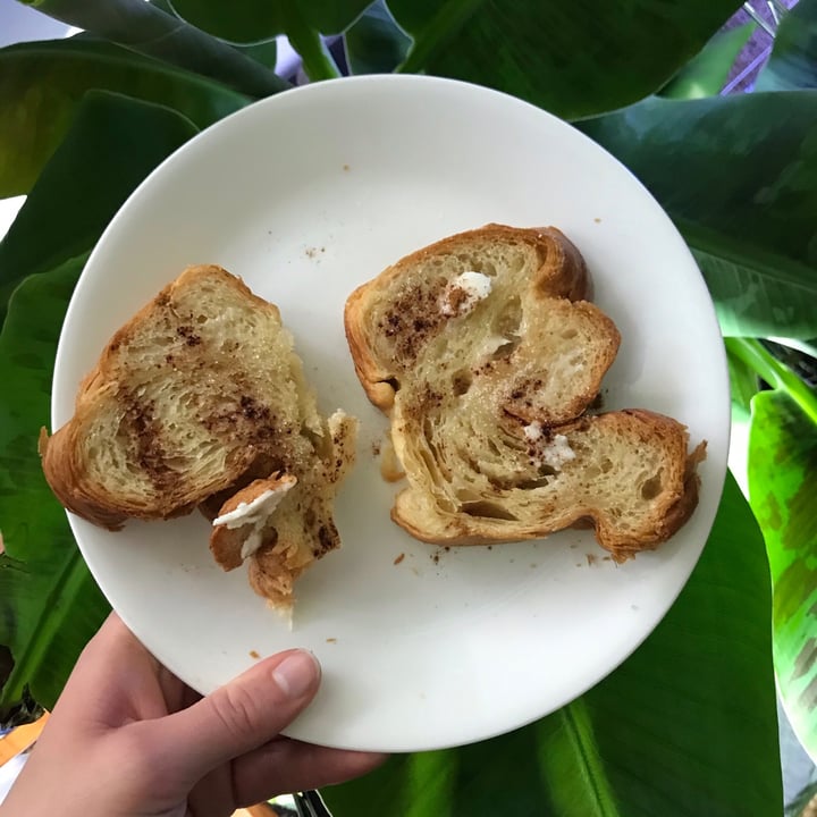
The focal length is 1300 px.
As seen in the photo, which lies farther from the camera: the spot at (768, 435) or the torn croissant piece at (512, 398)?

The spot at (768, 435) is the farther one.

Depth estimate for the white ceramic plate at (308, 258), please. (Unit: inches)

Close to 18.0 in.

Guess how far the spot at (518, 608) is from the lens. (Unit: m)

I'd estimate 0.439 m.

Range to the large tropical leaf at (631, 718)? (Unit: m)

Somewhere near 0.446 m.

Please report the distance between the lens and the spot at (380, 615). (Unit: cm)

44.2 cm or so.

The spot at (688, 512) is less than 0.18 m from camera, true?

No.

